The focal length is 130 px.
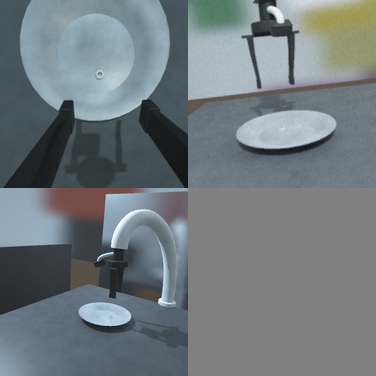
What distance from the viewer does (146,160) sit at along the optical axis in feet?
1.07

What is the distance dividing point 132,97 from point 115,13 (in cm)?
13.9

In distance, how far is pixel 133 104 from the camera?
0.763ft

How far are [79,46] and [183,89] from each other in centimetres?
21.5

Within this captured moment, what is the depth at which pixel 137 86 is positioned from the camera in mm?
226

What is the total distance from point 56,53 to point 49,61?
0.02 m

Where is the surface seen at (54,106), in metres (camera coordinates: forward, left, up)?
(0.228, 0.070, -0.021)

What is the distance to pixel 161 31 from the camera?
18.3cm

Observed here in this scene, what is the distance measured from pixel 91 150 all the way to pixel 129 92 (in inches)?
6.85

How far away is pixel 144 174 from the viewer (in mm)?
349

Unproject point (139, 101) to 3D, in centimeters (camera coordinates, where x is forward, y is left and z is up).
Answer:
(22.9, -8.3, -1.4)

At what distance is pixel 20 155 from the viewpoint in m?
0.31

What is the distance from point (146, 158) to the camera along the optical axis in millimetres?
322

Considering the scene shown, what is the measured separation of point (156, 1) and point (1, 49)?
0.799 ft

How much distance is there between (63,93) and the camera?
0.23m

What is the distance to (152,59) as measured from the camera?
205 millimetres

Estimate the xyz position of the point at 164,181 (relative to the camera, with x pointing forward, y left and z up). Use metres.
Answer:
(0.365, -0.207, -0.257)
